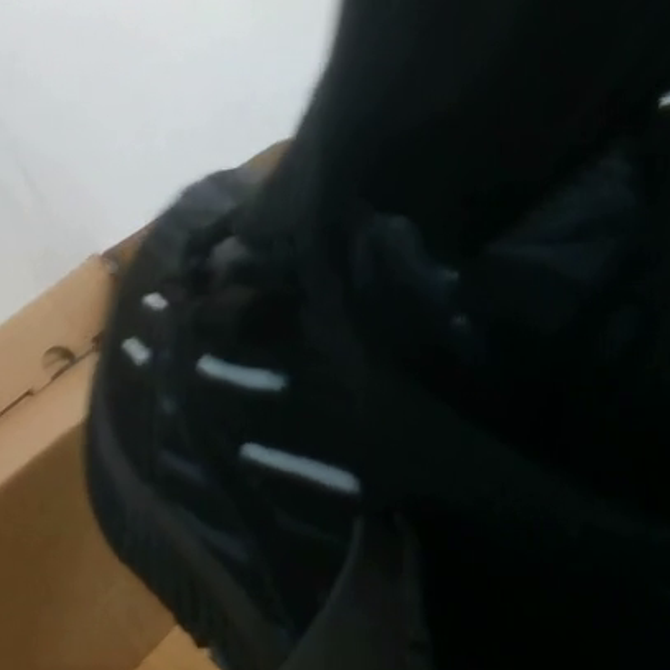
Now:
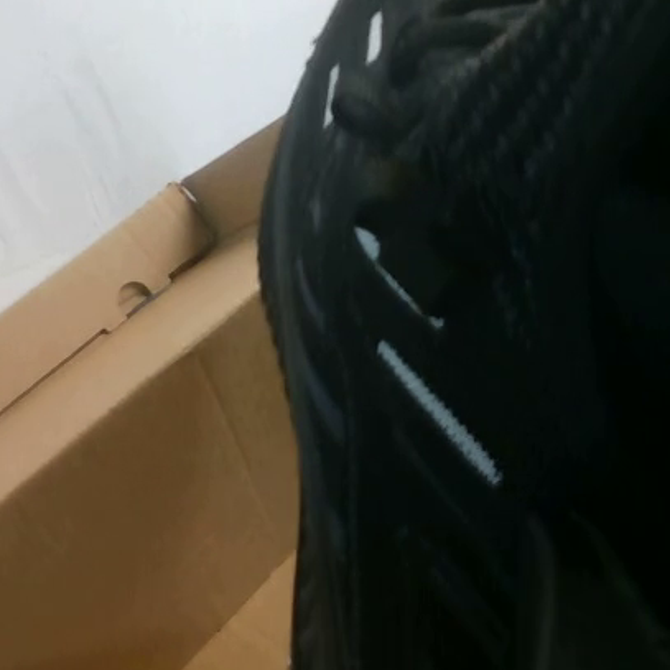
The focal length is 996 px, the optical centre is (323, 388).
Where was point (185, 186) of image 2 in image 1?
[106, 257]
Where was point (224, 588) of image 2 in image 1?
[141, 625]
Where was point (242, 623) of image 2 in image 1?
[158, 657]
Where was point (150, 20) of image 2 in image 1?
[72, 108]
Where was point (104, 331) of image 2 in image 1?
[30, 392]
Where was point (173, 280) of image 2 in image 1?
[96, 344]
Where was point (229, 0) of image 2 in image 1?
[146, 89]
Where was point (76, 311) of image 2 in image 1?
[2, 375]
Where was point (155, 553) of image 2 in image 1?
[74, 592]
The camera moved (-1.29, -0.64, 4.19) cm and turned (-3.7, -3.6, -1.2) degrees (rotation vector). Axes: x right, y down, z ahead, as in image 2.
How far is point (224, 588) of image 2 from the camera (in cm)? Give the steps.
Match in image 1: (141, 625)
Lens distortion: small
Without the rotation = (141, 625) rotated by (3.7, 3.6, 1.2) degrees = (203, 553)
Disparity in y = 553 - 588 = -35 px
Pixels from centre = 553 - 388 = 165 px
Depth = (focal length × move down - pixels from centre × move ahead) / disparity = (996 × (-0.64) - 165 × 4.19) / (-35) = (-637.44 - 691.35) / (-35) = -1328.79 / (-35) = 38.0 cm
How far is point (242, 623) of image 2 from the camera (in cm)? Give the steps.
Match in image 1: (158, 657)
Lens distortion: small
Without the rotation = (158, 657) rotated by (3.7, 3.6, 1.2) degrees = (219, 584)
Disparity in y = 584 - 623 = -39 px
Pixels from centre = 584 - 388 = 196 px
Depth = (focal length × move down - pixels from centre × move ahead) / disparity = (996 × (-0.64) - 196 × 4.19) / (-39) = (-637.44 - 821.24) / (-39) = -1458.68 / (-39) = 37.4 cm
